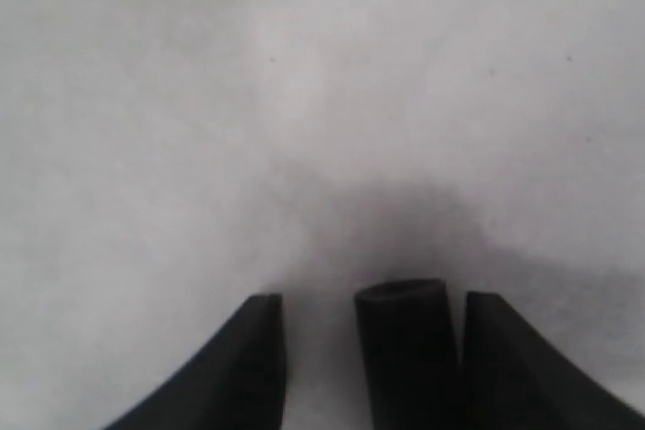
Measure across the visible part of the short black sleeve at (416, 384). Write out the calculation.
Physical size ≈ 1.6 cm
Edges: (368, 392), (459, 378)
Size in pixels = √((459 − 368)² + (392 − 378)²) = 92 px
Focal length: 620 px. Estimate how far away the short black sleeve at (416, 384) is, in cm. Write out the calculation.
Depth = focal length × physical size / size in pixels = 620 × 1.6 / 92 = 10.8 cm
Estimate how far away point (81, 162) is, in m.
0.117
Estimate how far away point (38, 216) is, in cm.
11.6
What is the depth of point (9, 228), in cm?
11.5
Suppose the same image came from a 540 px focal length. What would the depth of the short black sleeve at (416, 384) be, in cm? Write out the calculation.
Depth = focal length × physical size / size in pixels = 540 × 1.6 / 92 = 9.4 cm
